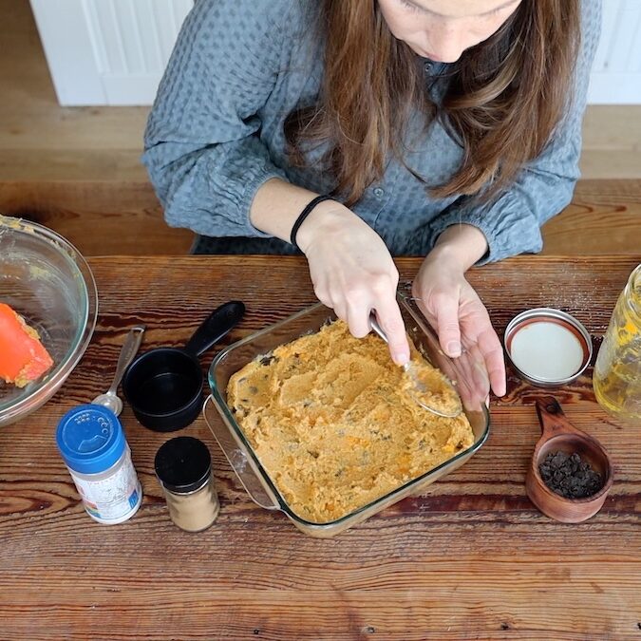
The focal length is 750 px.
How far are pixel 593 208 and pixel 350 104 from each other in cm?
86

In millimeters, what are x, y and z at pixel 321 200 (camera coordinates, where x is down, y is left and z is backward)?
(-191, -2, -1200)

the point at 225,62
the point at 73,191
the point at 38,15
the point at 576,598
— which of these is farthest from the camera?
the point at 38,15

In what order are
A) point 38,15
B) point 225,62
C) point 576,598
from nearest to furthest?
1. point 576,598
2. point 225,62
3. point 38,15

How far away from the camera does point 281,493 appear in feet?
3.32

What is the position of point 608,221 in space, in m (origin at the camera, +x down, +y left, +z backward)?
(-0.23, -0.66, -1.73)

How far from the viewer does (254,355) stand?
3.77 ft

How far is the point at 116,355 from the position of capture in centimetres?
119

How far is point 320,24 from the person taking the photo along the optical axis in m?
1.14

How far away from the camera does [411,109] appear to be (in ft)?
4.00

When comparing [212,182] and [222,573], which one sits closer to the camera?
[222,573]

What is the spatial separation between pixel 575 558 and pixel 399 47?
2.52ft

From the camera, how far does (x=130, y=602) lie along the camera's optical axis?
0.96m

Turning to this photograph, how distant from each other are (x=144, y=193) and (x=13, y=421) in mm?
771

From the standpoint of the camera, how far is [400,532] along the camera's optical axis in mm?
1021

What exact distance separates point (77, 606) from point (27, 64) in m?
2.51

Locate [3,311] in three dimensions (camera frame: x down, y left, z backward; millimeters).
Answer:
(-14, 457, -1083)

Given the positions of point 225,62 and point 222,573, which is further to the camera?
point 225,62

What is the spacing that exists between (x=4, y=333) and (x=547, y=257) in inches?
34.9

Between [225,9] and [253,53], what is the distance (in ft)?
0.25

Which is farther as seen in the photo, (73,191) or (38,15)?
(38,15)

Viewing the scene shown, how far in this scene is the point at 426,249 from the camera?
143 cm

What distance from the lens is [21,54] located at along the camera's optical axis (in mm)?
2943
